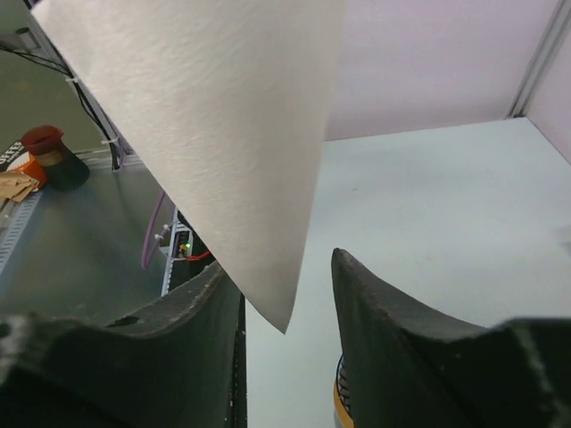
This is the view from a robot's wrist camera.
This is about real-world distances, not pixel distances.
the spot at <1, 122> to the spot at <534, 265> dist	178 centimetres
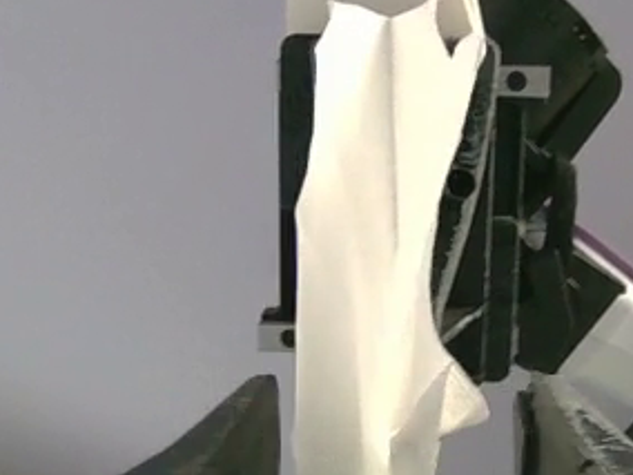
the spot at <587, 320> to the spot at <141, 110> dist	46 centimetres
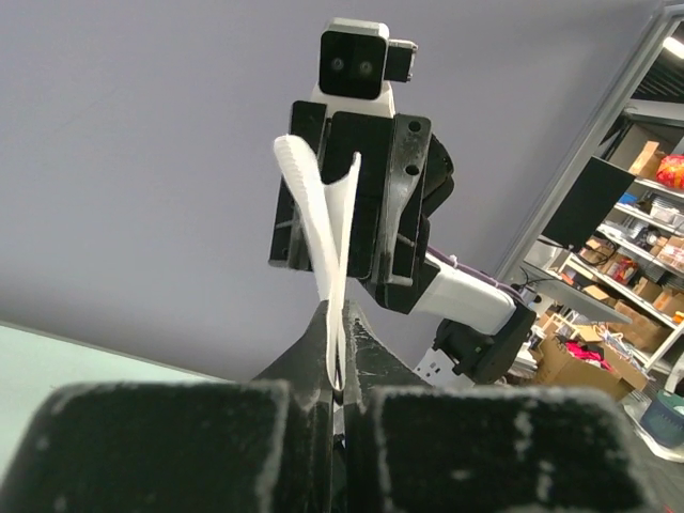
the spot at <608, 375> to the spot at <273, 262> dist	360 centimetres
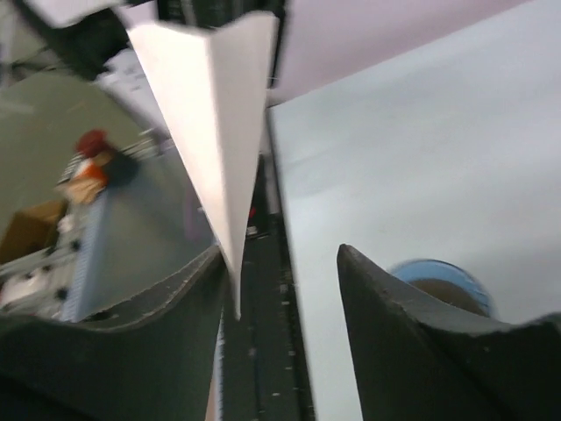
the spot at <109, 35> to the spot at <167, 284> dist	47 centimetres
